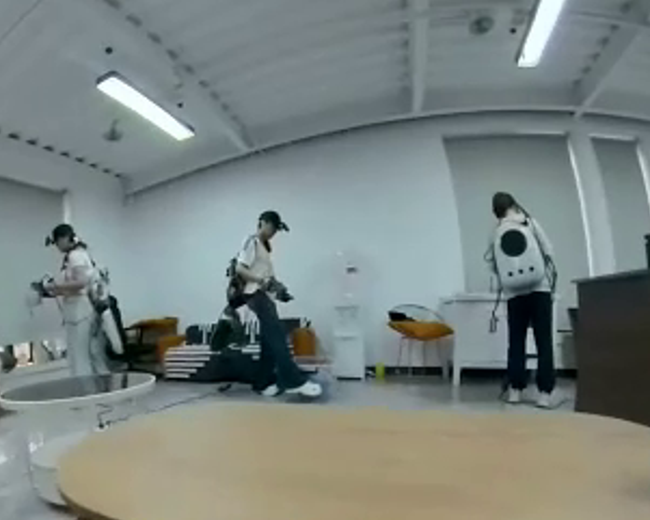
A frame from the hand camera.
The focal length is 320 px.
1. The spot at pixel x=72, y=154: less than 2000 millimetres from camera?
No.
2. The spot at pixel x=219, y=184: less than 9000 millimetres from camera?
Yes.
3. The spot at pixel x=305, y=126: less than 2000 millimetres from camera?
No.
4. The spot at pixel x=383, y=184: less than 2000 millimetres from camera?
No.
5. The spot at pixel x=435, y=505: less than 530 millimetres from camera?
Yes.
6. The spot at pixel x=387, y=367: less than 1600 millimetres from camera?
No.
